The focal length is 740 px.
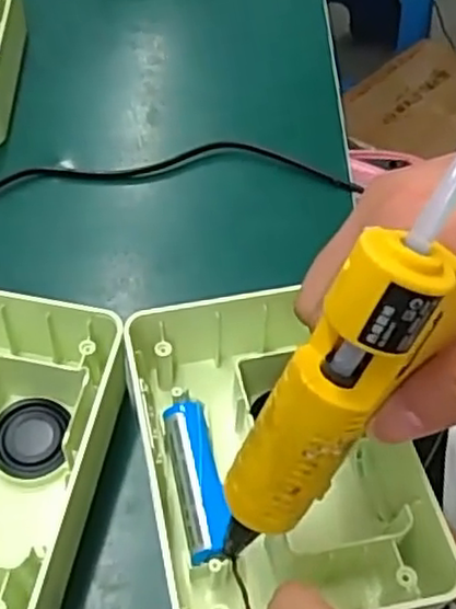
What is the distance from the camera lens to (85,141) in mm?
456

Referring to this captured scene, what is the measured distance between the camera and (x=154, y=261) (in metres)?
0.41

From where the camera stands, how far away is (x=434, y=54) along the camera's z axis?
50.30 inches

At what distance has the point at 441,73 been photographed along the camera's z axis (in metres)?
1.25

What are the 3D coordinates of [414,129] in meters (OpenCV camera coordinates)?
(0.294, -0.280, 1.184)

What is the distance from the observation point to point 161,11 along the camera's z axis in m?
0.56

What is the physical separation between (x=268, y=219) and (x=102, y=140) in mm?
122

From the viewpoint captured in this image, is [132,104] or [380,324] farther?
[132,104]

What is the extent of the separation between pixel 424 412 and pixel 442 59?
45.17 inches

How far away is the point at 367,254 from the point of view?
0.21 meters

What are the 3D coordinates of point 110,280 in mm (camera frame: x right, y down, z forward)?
(-65, -14, 400)

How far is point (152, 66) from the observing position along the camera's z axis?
1.685 ft

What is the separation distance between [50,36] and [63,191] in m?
0.17

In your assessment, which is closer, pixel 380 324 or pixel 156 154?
pixel 380 324

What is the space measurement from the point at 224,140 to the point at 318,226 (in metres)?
0.09

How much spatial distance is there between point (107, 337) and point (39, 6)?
0.34 m

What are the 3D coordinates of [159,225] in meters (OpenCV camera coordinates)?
(-0.041, -0.047, 0.423)

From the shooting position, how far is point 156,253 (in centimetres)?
41.3

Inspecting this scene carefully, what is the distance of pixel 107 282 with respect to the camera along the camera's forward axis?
40.0cm

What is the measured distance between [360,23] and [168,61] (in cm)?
138.4
